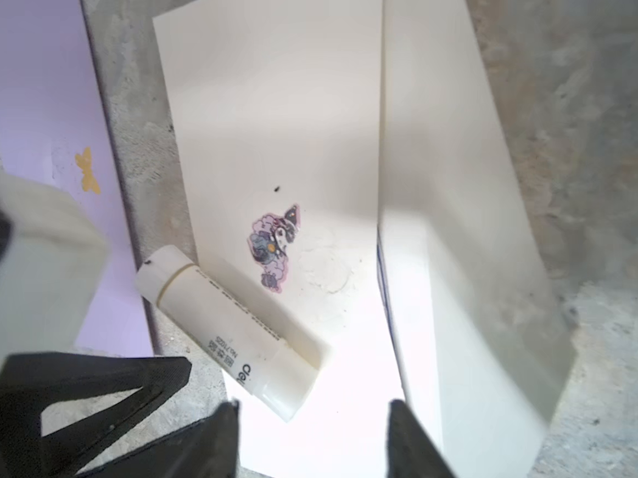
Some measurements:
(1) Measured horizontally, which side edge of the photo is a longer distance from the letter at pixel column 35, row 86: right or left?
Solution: right
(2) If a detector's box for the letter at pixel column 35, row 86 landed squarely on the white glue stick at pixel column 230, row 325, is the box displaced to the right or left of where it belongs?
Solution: right
